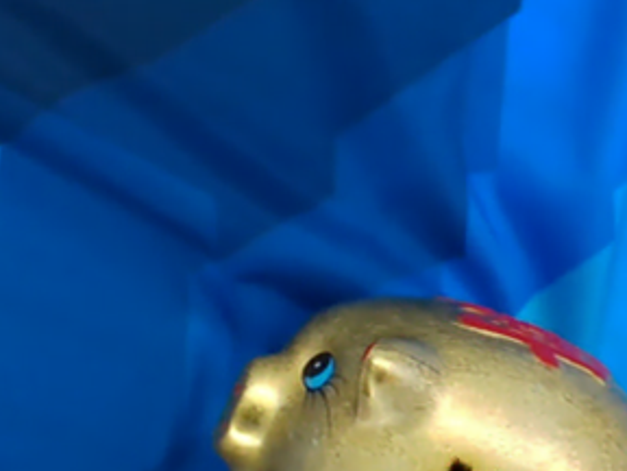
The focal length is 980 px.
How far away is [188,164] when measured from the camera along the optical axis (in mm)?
402

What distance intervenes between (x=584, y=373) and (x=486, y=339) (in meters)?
0.037

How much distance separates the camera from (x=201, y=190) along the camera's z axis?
1.318ft

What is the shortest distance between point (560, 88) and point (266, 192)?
132mm

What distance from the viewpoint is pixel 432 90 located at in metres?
0.408

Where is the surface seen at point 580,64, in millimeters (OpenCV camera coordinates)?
(114, -73, 411)

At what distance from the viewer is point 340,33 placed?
40.6cm

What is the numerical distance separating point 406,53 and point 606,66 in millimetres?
87

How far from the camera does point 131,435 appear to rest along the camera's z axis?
15.77 inches

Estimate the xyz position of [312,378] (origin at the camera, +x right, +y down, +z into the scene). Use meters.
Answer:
(0.000, 0.047, 0.329)

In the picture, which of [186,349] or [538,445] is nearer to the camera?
[538,445]

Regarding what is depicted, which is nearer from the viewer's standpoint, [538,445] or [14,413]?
[538,445]

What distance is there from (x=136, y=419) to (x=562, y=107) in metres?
0.217

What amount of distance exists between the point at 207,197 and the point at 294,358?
91 mm

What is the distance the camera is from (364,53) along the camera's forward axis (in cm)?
40.6

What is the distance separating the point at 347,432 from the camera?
0.307 metres

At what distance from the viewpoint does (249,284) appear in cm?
40.3

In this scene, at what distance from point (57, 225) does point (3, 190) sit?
0.024 meters

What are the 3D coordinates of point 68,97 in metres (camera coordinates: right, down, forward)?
(-0.095, -0.054, 0.399)

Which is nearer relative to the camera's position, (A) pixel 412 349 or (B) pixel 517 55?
(A) pixel 412 349

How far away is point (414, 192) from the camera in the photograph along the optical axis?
0.408m
